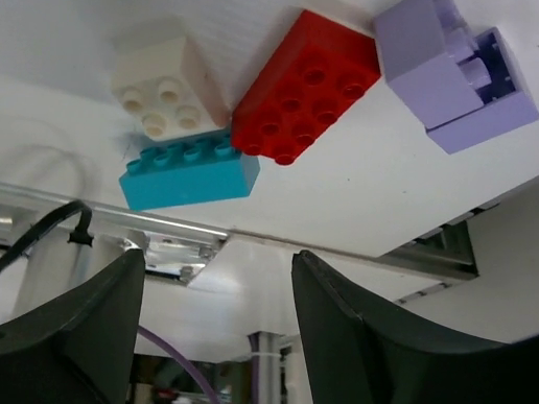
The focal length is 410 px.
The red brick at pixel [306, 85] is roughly four centimetres across.
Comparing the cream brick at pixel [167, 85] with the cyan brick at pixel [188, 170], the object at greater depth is the cyan brick.
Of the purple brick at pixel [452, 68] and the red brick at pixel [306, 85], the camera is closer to the purple brick.
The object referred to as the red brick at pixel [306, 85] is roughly six centimetres long.
